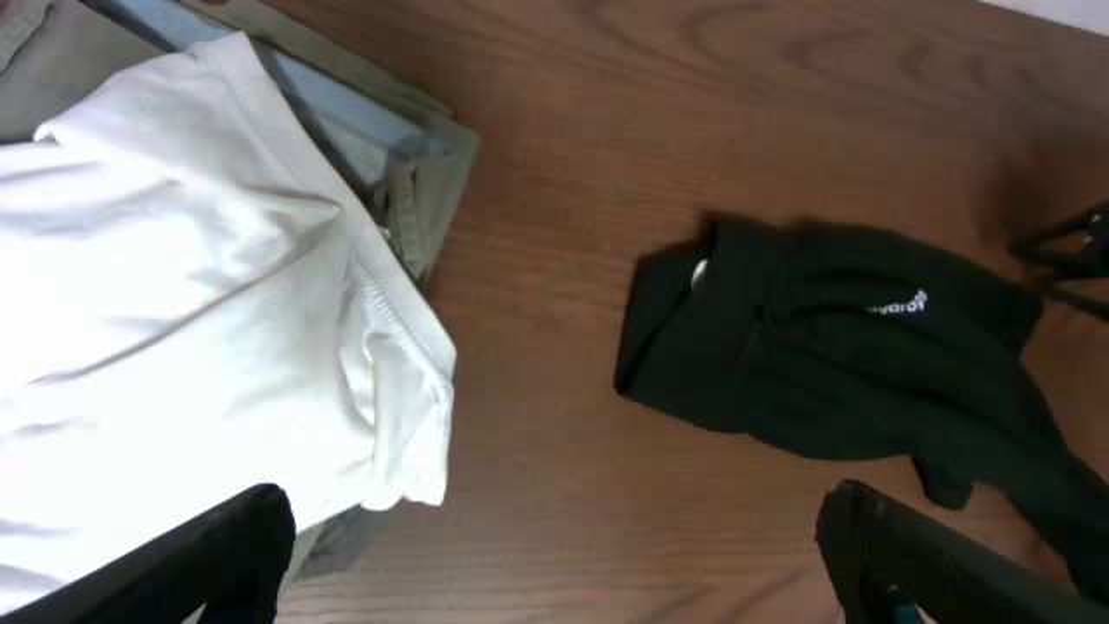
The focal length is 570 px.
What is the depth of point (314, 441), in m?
0.234
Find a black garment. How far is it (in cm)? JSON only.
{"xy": [787, 354], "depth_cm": 43.8}
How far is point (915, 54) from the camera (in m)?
0.539
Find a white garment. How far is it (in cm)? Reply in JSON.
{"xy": [229, 349], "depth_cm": 22.4}
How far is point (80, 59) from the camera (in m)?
0.225
